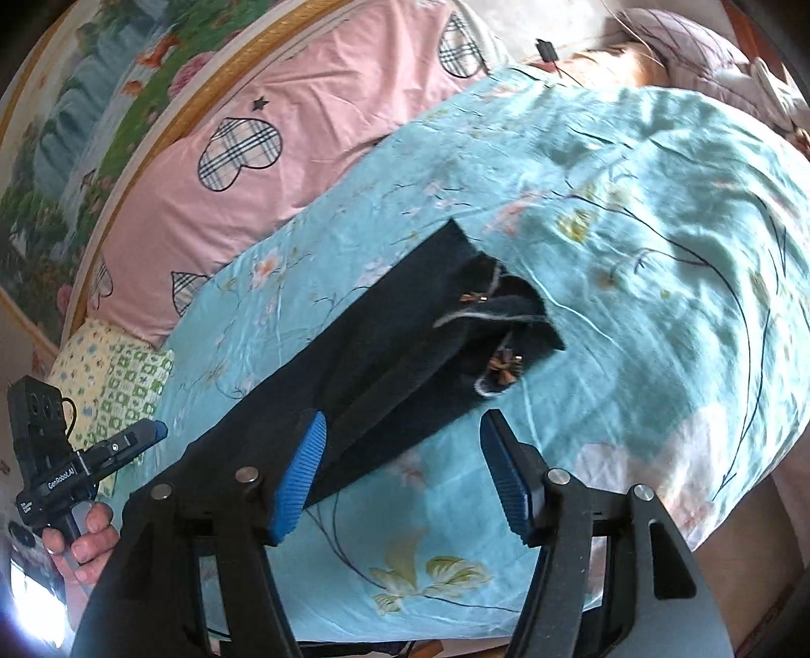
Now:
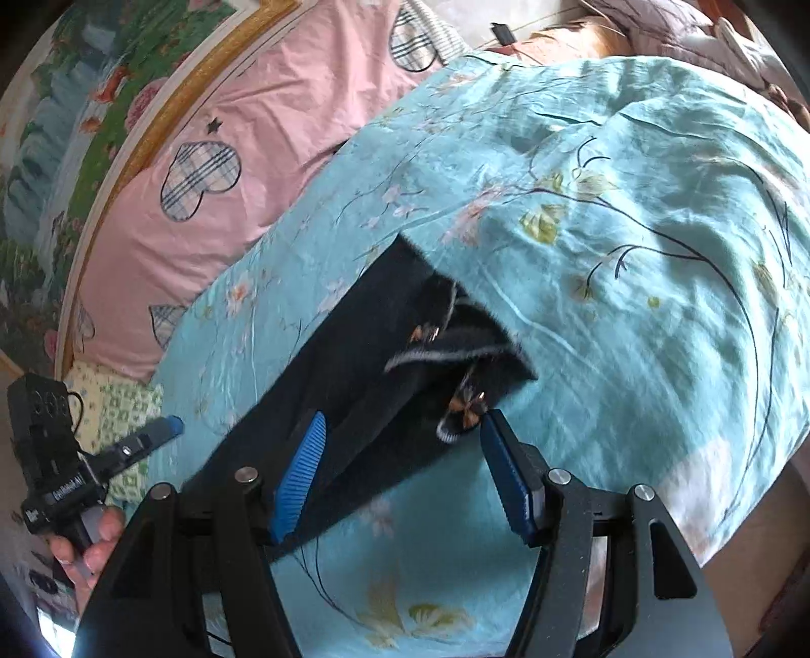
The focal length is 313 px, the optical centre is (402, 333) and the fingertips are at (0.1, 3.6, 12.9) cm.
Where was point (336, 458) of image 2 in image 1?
[365, 417]
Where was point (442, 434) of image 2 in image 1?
[480, 390]
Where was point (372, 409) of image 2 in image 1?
[415, 363]
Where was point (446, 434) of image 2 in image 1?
[484, 390]
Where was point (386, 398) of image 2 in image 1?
[430, 353]
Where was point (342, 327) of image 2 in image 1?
[382, 299]
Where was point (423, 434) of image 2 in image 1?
[462, 389]
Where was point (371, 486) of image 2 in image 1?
[405, 437]
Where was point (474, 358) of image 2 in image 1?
[514, 322]
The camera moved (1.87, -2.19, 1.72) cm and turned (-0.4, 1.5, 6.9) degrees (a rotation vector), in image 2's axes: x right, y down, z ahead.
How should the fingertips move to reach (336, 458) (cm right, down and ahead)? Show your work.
Match in image 1: (365, 417)
Lens distortion: too large to triangulate
Depth ~ 14.5 cm
Right of the camera ~ -3.3 cm
Down from the camera ~ 6.2 cm
Offset = (right, down, depth) - fingertips = (-3.3, 6.2, 14.5) - (0.1, 3.6, 12.9) = (-3.4, 2.6, 1.6) cm
Would the fingertips close on that exact spot? no
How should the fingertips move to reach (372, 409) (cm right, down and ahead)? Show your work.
Match in image 1: (415, 363)
Lens distortion: small
With the camera's turn undone = (415, 363) rotated by (0.4, -1.5, -6.9) degrees = (410, 359)
Parallax in y = 359 - 409 = -50 px
Pixels from centre = 359 - 333 = 26 px
Depth = (focal length * move down - pixels from centre * move ahead) / parallax = (313 * (-2.19) - 26 * 1.72) / (-50) = (-685.47 - 44.72) / (-50) = -730.19 / (-50) = 14.6 cm
Right of the camera = (x - centre x) * depth / focal length = (372 - 402) * 14.6 / 313 = -1.4 cm
Down from the camera = (y - centre y) * depth / focal length = (409 - 333) * 14.6 / 313 = 3.5 cm
Offset = (right, down, depth) - fingertips = (-1.4, 3.5, 14.6) - (0.1, 3.6, 12.9) = (-1.5, -0.1, 1.7) cm
Would the fingertips close on that exact spot? no
